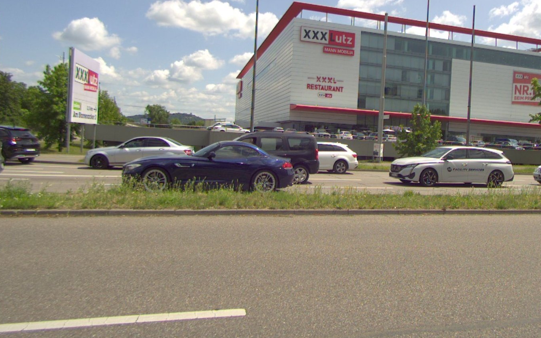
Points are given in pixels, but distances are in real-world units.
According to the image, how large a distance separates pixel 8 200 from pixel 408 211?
6758 mm

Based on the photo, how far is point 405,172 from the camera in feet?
43.8

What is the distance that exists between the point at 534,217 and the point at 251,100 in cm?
1968

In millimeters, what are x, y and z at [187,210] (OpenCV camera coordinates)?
(-1336, 636, 6590)

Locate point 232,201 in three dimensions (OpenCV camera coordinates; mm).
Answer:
(-662, 562, 7182)

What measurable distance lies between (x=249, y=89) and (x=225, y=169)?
16330mm

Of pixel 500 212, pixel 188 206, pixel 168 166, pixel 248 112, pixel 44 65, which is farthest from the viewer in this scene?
pixel 44 65

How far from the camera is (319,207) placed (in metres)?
7.09

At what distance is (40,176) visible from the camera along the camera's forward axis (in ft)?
42.5

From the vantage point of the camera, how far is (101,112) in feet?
169

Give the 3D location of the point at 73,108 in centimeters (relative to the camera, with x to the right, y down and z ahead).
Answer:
(-1197, -359, 2509)

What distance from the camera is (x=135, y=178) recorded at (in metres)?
9.05

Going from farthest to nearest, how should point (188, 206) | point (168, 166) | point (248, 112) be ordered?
point (248, 112) → point (168, 166) → point (188, 206)

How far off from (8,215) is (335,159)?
545 inches

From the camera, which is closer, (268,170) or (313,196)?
(313,196)

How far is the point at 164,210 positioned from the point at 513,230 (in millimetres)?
5703

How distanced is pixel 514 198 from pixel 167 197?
751 cm

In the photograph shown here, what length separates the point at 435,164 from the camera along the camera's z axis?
13293mm

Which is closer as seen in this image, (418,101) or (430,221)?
(430,221)

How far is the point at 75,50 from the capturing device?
2464 centimetres

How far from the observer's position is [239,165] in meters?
9.47

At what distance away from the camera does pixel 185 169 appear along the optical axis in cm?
928
